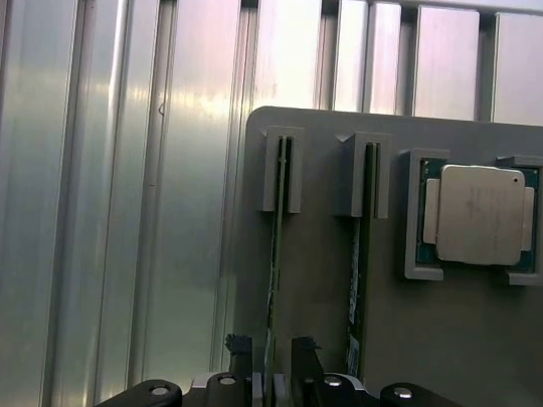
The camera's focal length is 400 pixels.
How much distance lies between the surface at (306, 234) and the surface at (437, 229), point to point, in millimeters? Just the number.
57
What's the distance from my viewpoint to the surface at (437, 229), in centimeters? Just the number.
17.6
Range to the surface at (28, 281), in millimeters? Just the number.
181
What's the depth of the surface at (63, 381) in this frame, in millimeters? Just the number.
182
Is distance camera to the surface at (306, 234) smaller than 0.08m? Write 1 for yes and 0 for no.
0
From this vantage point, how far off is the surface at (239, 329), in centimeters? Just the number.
18.3
